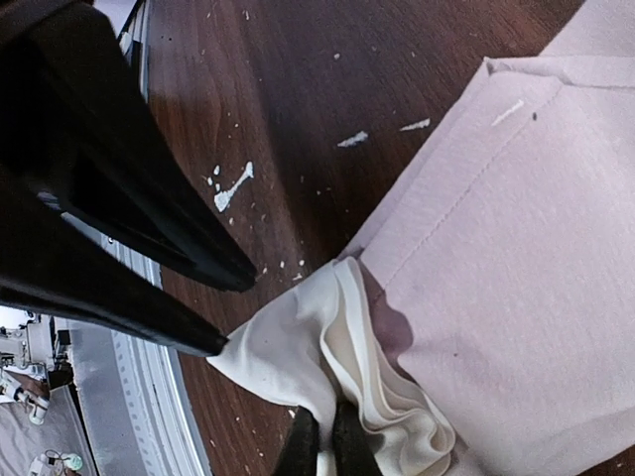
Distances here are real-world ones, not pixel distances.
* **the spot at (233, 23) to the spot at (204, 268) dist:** 0.157 metres
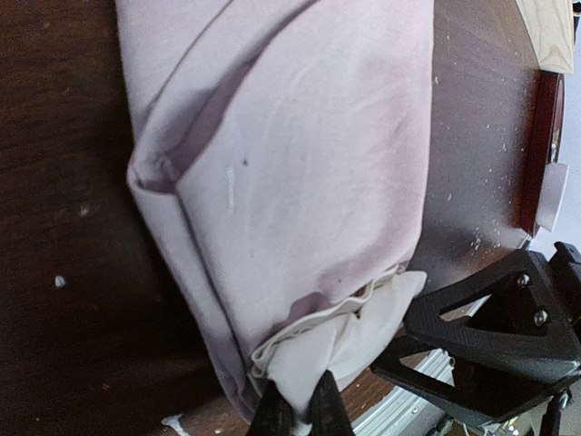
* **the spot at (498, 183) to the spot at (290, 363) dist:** 0.253 metres
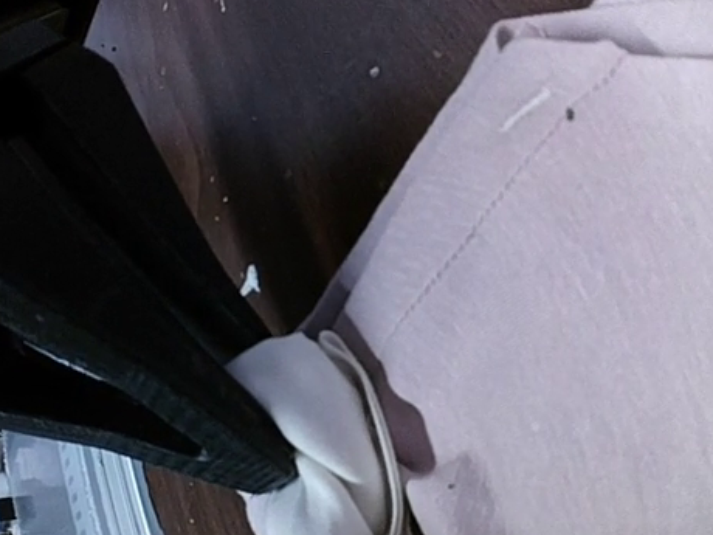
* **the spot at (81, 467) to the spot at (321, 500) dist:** 0.229 metres
